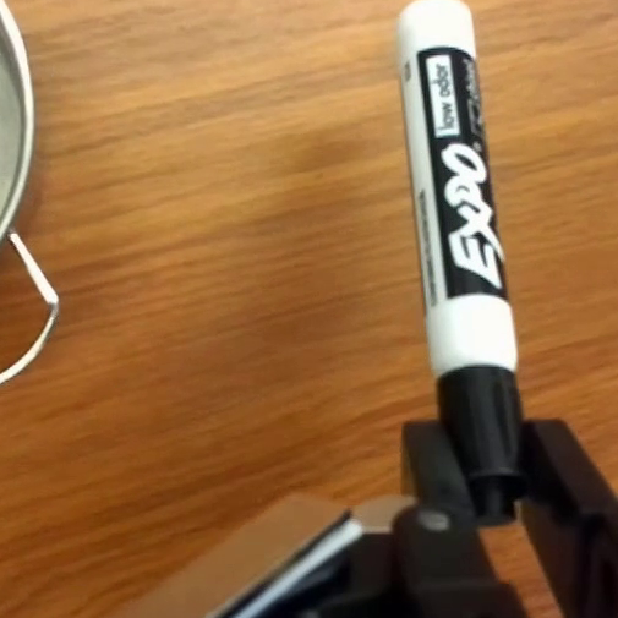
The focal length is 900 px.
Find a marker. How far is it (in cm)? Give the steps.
Location: (470, 327)
Edge pixels: (419, 262), (503, 252)
Span in the image = sqrt((503 - 419)^2 + (262 - 252)^2) = 85 px
Physical span ≈ 1.7 cm
Depth = focal length * physical span / span in the image = 900 * 1.7 / 85 = 18.0 cm
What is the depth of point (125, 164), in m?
0.26
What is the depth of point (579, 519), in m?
0.13
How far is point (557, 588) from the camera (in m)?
0.10
